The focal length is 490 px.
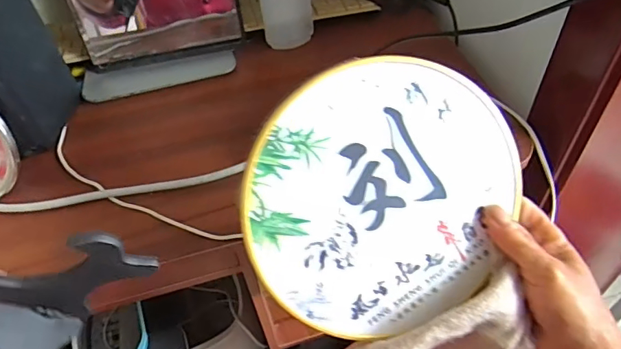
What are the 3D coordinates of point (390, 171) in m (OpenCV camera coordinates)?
(0.054, -0.002, 0.330)

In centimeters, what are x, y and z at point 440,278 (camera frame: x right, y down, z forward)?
(9.4, 7.5, 35.2)

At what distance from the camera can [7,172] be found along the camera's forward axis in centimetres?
44.6

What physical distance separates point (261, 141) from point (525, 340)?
0.727 ft

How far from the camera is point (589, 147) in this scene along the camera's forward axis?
2.789ft

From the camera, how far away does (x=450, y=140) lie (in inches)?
13.22

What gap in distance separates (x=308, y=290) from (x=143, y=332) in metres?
0.640

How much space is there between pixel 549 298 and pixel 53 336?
33.0 centimetres

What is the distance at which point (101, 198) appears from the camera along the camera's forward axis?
464 mm

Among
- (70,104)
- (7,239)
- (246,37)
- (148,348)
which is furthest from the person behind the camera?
(148,348)

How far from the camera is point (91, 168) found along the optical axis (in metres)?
0.501

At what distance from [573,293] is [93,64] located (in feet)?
1.769

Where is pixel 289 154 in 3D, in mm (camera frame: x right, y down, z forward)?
(-13, -13, 313)

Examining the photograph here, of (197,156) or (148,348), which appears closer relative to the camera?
(197,156)

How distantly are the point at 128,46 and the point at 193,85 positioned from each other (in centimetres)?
23.9

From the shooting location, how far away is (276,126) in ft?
1.018

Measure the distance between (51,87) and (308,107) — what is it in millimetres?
326

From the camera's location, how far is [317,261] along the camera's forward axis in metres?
0.331

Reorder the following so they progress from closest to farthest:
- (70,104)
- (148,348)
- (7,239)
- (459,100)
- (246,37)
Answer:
(459,100) → (7,239) → (70,104) → (246,37) → (148,348)

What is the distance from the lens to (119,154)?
51.3cm

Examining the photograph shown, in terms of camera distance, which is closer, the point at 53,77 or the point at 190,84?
the point at 53,77

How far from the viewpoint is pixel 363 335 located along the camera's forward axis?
339 millimetres

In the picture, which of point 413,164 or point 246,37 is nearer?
point 413,164
